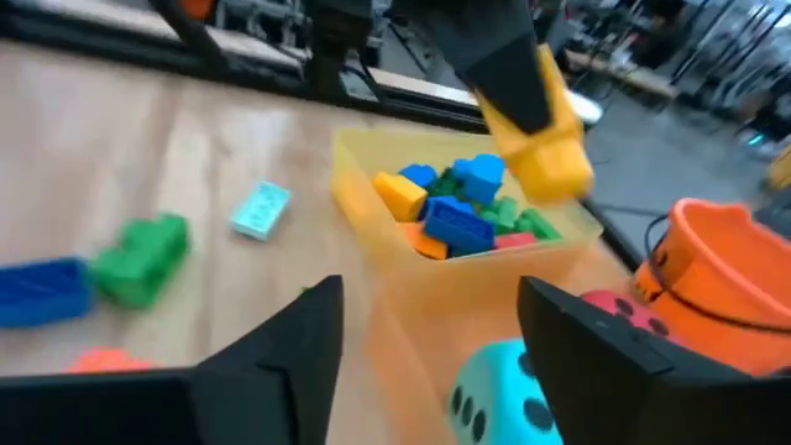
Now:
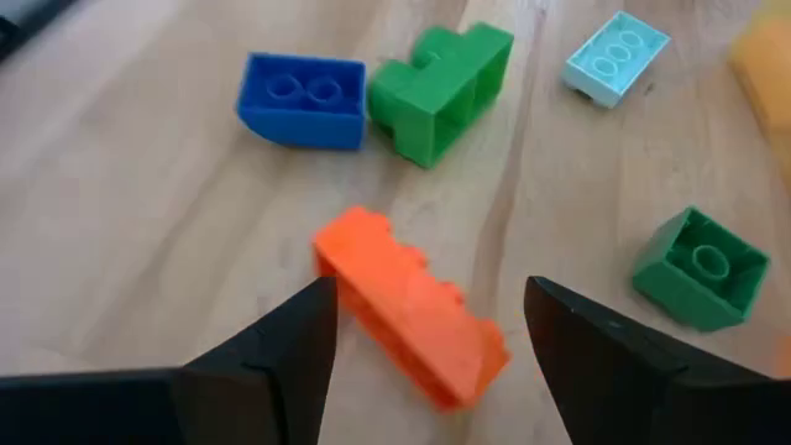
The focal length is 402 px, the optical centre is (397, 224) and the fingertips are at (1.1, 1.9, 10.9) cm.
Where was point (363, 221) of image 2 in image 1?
[105, 354]
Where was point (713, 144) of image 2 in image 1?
[329, 246]
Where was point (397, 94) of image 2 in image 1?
[115, 270]
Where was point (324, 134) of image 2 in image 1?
[56, 310]
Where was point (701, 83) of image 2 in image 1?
[318, 212]
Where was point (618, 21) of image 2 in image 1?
[261, 188]
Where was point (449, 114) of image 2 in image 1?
[155, 271]
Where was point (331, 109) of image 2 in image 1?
[61, 291]
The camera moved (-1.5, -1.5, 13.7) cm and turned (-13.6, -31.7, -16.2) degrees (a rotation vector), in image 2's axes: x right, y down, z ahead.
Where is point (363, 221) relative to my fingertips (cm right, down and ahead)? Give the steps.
In image 1: (105, 354)
Lens distortion: small
Without the rotation = (105, 354) rotated by (13.6, 31.7, 16.2) degrees = (362, 199)
Shift in y = 199 - 221 = -22 px
Pixels from centre = 199 - 224 = -25 px
Depth = (focal length * move down - pixels from centre * move ahead) / shift = (402 * (-1.5) - (-25) * 13.7) / (-22) = (-603 - (-342.5)) / (-22) = -260.5 / (-22) = 11.8 cm
Right of the camera = (x - centre x) * depth / focal length = (363 - 397) * 11.8 / 402 = -1.0 cm
Down from the camera = (y - centre y) * depth / focal length = (221 - 224) * 11.8 / 402 = -0.1 cm
Offset = (right, down, depth) - fingertips = (-1.0, -0.1, 11.8) - (1.1, 1.9, 10.9) = (-2.1, -2.0, 0.9) cm
Between the fingers? no
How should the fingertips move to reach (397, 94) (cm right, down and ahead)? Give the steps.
In image 1: (115, 270)
Lens distortion: small
Without the rotation = (115, 270) rotated by (13.6, 31.7, 16.2) degrees = (381, 135)
Shift in y = 135 - 94 = 41 px
Pixels from centre = 135 - 224 = -89 px
Depth = (focal length * move down - pixels from centre * move ahead) / shift = (402 * (-1.5) - (-89) * 13.7) / 41 = (-603 - (-1219.3)) / 41 = 616.3 / 41 = 15.0 cm
Right of the camera = (x - centre x) * depth / focal length = (397 - 397) * 15.0 / 402 = 0.0 cm
Down from the camera = (y - centre y) * depth / focal length = (94 - 224) * 15.0 / 402 = -4.9 cm
Offset = (right, down, depth) - fingertips = (0.0, -4.9, 15.0) - (1.1, 1.9, 10.9) = (-1.1, -6.8, 4.1) cm
Between the fingers? no
